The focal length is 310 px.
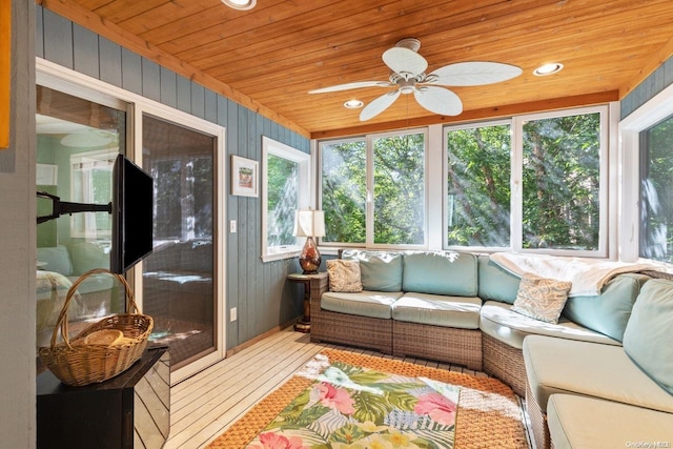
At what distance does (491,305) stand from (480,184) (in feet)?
4.63

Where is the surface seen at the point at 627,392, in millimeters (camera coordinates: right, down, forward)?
(1286, 744, 1360)

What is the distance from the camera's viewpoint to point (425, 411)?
2.00 meters

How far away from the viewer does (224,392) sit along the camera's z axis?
2254 mm

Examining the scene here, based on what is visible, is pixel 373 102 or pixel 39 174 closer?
pixel 39 174

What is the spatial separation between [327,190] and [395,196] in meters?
0.96

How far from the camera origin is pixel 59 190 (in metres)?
1.73

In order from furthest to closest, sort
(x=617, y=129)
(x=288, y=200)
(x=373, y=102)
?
(x=288, y=200) → (x=617, y=129) → (x=373, y=102)

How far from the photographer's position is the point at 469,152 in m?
3.56

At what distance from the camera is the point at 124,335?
147 cm

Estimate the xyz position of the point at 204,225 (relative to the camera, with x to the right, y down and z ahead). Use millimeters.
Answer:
(-1143, 9, 2662)

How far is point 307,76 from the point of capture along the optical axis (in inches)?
103

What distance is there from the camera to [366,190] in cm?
406

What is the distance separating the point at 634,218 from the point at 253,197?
3.55 metres

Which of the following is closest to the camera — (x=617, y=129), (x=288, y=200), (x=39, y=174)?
(x=39, y=174)

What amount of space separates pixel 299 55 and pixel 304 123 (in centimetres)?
162

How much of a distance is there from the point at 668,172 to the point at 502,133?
1456 millimetres

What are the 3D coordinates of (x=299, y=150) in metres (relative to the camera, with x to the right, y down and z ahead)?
(-0.49, -0.96, 4.02)

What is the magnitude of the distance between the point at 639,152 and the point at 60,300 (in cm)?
446

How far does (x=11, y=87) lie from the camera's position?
739 millimetres

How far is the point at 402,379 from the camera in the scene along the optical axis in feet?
7.95

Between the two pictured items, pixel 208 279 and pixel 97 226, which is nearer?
pixel 97 226

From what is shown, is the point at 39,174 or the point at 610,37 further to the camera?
the point at 610,37
